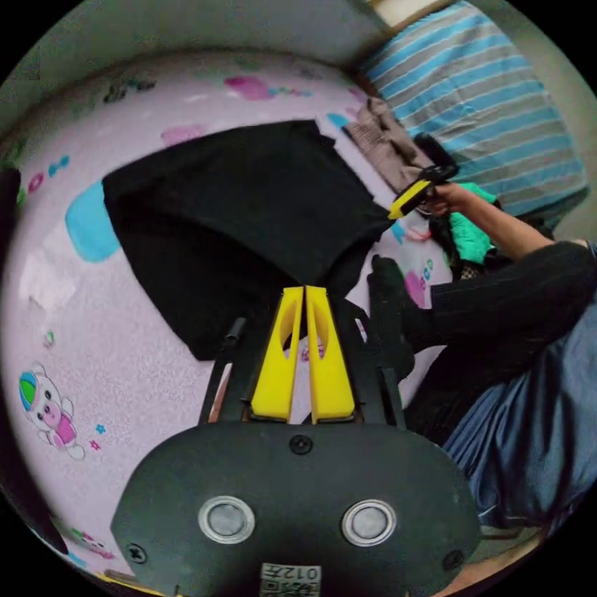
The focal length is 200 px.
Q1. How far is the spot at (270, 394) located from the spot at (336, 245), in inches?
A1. ~12.3 in

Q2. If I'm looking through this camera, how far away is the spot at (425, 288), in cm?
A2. ~53.2 cm

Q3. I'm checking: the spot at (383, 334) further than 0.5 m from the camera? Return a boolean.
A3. false

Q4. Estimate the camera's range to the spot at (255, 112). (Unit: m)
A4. ~0.304 m

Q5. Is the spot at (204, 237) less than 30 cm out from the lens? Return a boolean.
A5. true

